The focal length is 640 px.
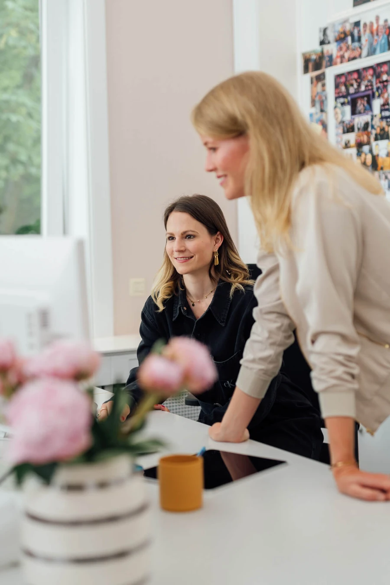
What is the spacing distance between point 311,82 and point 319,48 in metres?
0.17

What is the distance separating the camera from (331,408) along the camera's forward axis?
1.10 meters

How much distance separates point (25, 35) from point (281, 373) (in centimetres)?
215

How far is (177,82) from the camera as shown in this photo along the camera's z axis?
3.30 metres

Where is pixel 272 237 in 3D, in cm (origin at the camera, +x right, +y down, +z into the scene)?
(14, -10, 117)

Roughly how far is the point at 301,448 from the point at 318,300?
702 mm

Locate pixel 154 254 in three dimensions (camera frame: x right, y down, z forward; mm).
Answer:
(-202, -193, 3236)

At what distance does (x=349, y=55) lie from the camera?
317 cm

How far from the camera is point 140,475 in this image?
27.3 inches

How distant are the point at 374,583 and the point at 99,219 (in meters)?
2.49

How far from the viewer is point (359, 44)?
312 centimetres

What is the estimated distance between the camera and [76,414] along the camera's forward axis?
548 mm

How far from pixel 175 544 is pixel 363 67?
9.07 feet

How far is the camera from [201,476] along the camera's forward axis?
1039 mm

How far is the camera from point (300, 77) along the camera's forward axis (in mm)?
3480

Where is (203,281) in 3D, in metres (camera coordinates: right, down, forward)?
(0.03, -0.03, 2.07)

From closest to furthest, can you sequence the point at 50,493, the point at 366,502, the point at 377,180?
the point at 50,493 → the point at 366,502 → the point at 377,180

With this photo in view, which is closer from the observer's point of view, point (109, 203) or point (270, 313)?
point (270, 313)

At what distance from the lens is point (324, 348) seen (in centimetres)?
110

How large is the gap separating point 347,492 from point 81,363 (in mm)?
630

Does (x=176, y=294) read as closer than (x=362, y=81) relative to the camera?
Yes

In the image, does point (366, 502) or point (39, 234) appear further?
point (39, 234)

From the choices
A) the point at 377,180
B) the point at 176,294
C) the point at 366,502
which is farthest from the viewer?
the point at 176,294
